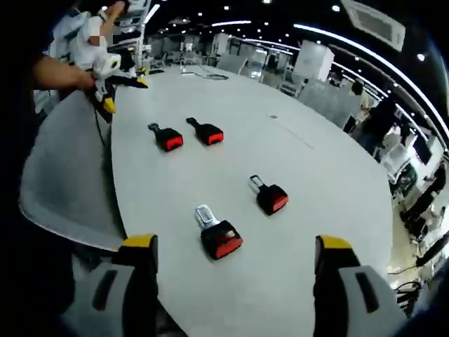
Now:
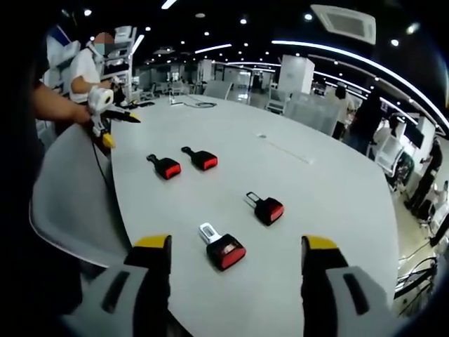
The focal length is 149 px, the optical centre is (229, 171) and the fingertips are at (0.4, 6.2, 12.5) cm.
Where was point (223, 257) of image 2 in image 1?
[218, 245]
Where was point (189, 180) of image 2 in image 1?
[191, 155]
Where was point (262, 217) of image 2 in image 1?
[264, 205]
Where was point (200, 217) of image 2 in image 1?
[199, 197]
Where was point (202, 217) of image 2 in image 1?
[200, 197]
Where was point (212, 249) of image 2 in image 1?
[208, 236]
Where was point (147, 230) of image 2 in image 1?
[141, 207]
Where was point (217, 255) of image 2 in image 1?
[212, 242]
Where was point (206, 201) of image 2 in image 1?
[206, 180]
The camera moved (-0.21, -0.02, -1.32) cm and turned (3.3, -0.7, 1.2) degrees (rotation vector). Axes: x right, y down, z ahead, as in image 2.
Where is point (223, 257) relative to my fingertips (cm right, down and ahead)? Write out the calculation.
Match in image 1: (218, 245)
Lens distortion: too large to triangulate
Estimated depth ≈ 18.9 cm
Right of the camera ≈ -0.9 cm
Down from the camera ≈ 12.4 cm
Offset = (right, down, depth) - fingertips = (-0.9, 12.4, 18.9) - (0.4, 6.2, 12.5) = (-1.3, 6.2, 6.4) cm
Between the fingers? no
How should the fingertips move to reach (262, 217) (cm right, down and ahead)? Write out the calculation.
Match in image 1: (264, 205)
Lens distortion: small
Without the rotation = (264, 205) rotated by (-3.3, 0.7, -1.2) degrees = (267, 213)
Parallax in x = 267 - 262 = 5 px, too small to triangulate
Estimated depth ≈ 27.7 cm
Right of the camera ≈ 6.5 cm
Down from the camera ≈ 9.2 cm
Offset = (right, down, depth) - fingertips = (6.5, 9.2, 27.7) - (0.4, 6.2, 12.5) = (6.1, 3.0, 15.2) cm
Between the fingers? no
